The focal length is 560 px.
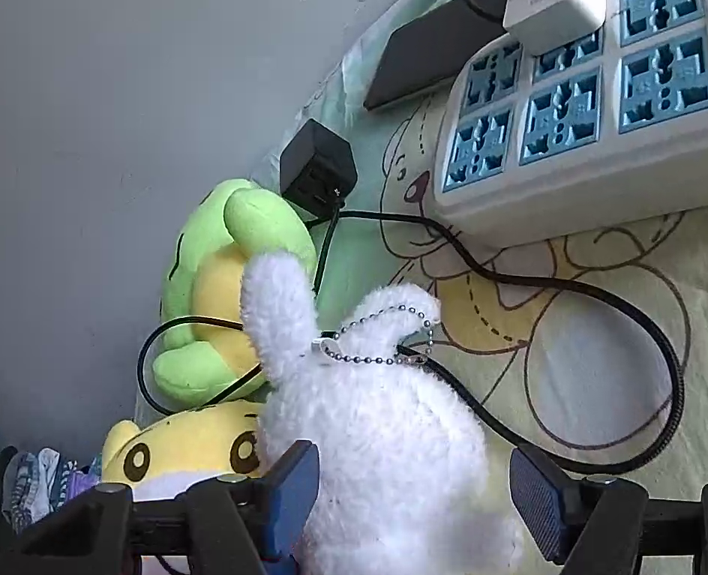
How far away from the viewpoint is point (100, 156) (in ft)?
1.752

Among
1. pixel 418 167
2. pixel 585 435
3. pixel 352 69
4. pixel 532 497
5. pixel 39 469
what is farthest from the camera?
pixel 39 469

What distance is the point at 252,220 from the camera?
31.0 cm

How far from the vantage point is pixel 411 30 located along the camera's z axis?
0.365 metres

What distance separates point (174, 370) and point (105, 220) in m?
0.354

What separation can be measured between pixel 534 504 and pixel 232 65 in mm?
471

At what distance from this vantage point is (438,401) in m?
0.169

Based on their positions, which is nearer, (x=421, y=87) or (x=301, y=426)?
(x=301, y=426)

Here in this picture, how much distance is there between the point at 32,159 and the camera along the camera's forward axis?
1.722 ft

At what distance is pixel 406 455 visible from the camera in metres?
0.161

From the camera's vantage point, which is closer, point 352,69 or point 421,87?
point 421,87

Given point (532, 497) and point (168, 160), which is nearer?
point (532, 497)

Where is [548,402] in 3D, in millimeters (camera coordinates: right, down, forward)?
(65, 39, 177)

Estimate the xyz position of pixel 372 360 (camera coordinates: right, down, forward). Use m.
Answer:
(0.006, 0.023, 0.175)

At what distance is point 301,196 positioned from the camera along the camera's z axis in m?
0.366

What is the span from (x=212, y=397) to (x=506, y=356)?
18.7cm

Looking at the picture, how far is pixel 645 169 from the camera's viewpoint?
0.144m

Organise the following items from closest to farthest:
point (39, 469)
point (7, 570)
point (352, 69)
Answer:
point (7, 570) → point (352, 69) → point (39, 469)

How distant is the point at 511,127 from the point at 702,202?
7.6cm

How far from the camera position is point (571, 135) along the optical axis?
0.167 meters

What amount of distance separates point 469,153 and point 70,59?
1.405 ft

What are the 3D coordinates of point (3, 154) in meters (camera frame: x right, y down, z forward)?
(-0.388, -0.148, 0.514)

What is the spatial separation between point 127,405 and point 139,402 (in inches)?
9.91
